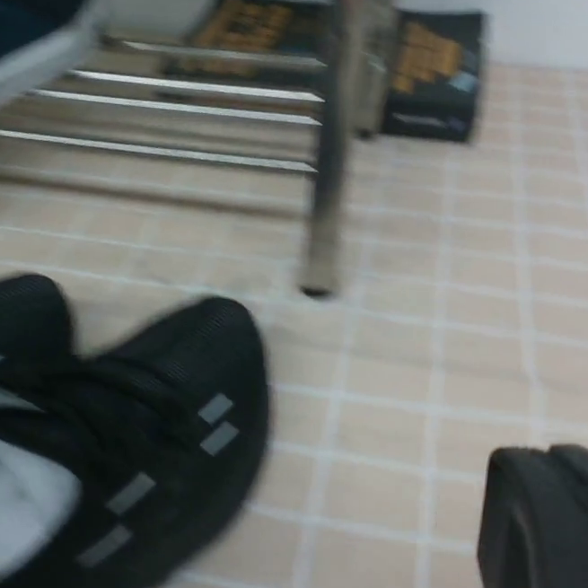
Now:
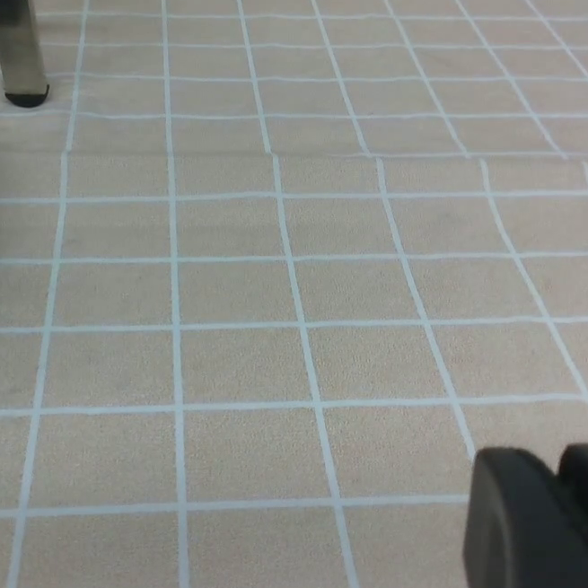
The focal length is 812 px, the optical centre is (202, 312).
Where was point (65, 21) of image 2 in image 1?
[356, 216]
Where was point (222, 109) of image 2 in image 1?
[489, 325]
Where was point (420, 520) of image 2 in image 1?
out of view
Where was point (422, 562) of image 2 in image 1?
out of view
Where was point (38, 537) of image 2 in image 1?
out of view
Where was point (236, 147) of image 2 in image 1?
[498, 367]
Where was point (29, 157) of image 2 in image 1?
[312, 348]
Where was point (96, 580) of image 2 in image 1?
out of view
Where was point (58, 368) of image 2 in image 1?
[316, 558]
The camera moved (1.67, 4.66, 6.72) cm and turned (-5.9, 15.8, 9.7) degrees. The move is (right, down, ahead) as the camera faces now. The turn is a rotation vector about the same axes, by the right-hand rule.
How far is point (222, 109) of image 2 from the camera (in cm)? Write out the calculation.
In image 1: (489, 325)
Lens distortion: small
With the camera's turn undone = (489, 325) rotated by (5.9, -15.8, -9.7) degrees = (247, 215)
Disparity in y = 215 - 109 = 106 px
Pixels from centre = 215 - 312 = -97 px
Depth = (focal length × move down - pixels from centre × move ahead) / disparity = (812 × 4.66 - (-97) × 6.72) / 106 = (3783.92 - (-651.84)) / 106 = 4435.76 / 106 = 41.8 cm
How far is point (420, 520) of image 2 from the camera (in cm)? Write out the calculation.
In image 1: out of view, so can't triangulate
Depth ≈ 25.1 cm
